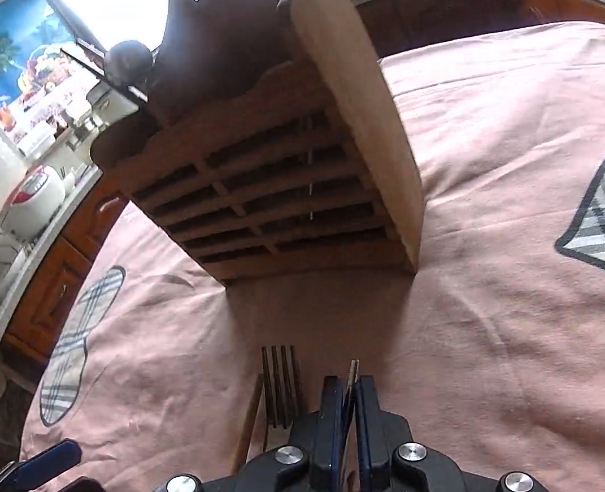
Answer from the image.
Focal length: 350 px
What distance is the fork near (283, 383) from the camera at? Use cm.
15.8
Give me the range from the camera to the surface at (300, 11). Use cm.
9.5
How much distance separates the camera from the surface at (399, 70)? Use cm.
35.9
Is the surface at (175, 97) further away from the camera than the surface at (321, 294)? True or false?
False
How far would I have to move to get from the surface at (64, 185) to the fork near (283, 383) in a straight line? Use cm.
140.9
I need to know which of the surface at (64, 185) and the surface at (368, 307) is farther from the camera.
surface at (64, 185)
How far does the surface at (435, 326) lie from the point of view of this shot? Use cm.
14.2
